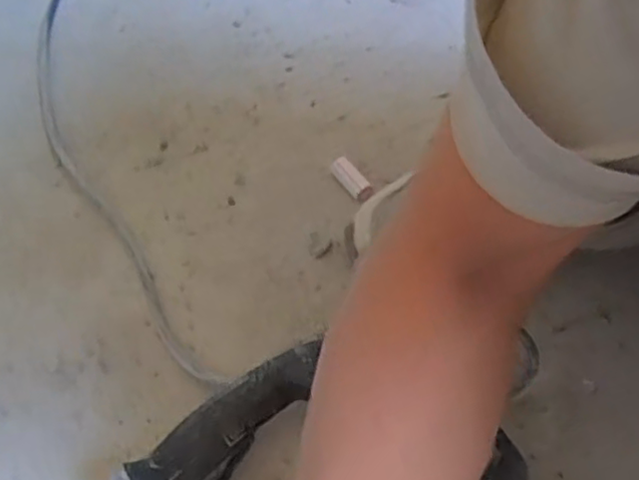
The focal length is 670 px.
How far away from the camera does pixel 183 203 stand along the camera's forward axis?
639 millimetres

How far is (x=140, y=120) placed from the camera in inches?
26.99

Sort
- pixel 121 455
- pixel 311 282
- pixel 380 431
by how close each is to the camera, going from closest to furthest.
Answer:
pixel 380 431 → pixel 121 455 → pixel 311 282

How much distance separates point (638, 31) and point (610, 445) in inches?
15.86

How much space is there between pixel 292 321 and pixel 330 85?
0.27 meters

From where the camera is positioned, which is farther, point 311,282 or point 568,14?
point 311,282

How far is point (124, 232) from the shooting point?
0.62 m

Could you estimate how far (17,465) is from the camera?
514mm

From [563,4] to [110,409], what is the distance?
0.46 m

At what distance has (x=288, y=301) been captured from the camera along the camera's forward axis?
0.58m

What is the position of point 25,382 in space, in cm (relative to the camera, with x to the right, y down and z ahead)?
(-24.1, 11.7, 55.1)

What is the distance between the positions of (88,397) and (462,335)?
37.8cm

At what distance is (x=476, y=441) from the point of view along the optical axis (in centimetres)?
27.9

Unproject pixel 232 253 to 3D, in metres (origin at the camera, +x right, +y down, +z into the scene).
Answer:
(-0.079, 0.013, 0.614)

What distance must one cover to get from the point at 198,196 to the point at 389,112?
8.48 inches

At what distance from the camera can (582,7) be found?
0.680 feet

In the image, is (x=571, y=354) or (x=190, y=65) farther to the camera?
(x=190, y=65)

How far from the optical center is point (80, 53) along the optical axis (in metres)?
0.73

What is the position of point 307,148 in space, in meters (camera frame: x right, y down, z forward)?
(-0.012, -0.093, 0.681)

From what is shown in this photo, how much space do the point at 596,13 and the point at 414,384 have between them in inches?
5.88

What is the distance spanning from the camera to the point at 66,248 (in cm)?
61.6

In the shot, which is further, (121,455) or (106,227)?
(106,227)

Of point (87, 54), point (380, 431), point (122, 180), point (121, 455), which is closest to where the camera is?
point (380, 431)
